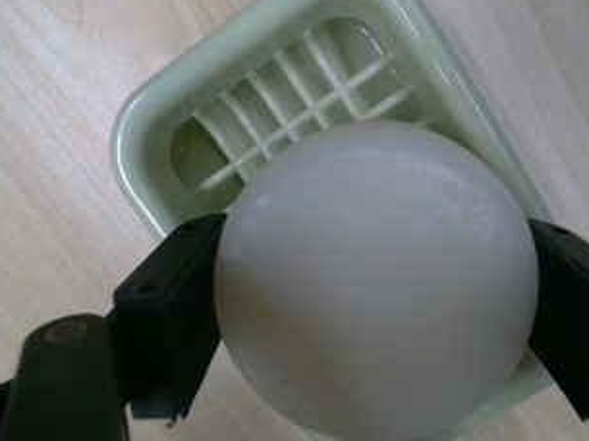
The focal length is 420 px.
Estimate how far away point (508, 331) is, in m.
0.077
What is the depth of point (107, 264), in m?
0.140
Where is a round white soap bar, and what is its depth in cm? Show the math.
Pixel: (375, 269)
Opposite edges: (217, 280), (535, 280)
Apparent span = 535 - 217 = 318 px
Physical span ≈ 6.0 cm
Depth = focal length * physical span / apparent span = 420 * 6.0 / 318 = 7.9 cm
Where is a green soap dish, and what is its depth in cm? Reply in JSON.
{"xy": [331, 57], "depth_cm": 11.5}
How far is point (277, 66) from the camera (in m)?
0.113
